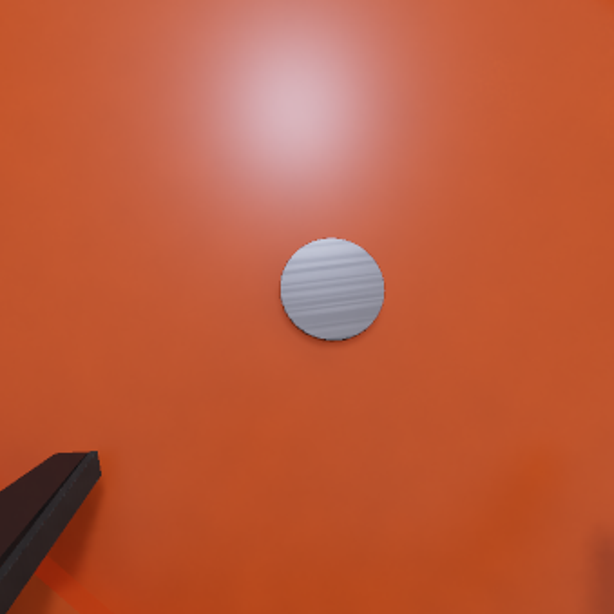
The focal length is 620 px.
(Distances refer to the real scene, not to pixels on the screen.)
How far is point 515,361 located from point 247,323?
0.063 metres

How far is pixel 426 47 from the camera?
6.29 inches

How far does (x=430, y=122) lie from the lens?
6.12 inches

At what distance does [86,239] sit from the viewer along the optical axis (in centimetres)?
14.3

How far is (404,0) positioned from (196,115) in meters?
0.065

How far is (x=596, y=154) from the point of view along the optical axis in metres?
0.157

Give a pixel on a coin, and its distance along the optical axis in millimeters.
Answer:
[332,290], 143 millimeters

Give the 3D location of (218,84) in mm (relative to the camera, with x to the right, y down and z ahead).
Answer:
(-22, -55, 153)

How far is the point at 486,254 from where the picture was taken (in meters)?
0.149

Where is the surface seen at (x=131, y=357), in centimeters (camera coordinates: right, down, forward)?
(-3.7, 1.0, 13.9)

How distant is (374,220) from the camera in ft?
0.488

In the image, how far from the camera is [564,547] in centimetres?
13.6

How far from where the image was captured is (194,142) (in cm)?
15.0

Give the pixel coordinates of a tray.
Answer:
(515, 198)
